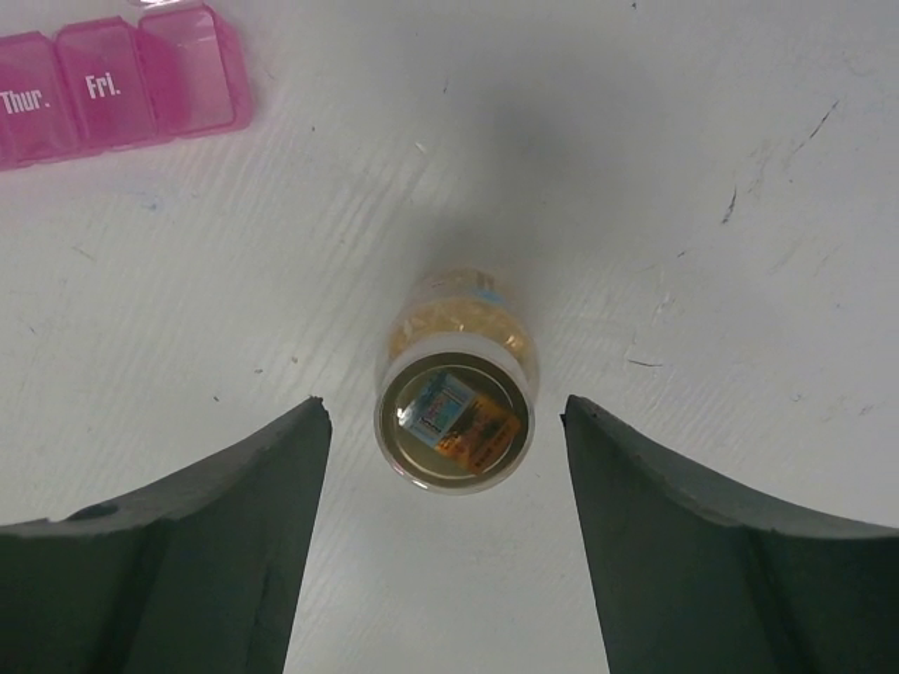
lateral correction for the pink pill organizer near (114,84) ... Left
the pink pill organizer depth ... 7.2 inches
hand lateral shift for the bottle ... 0.1 inches to the right
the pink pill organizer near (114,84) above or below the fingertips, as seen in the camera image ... Above
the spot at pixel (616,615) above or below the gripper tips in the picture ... Below
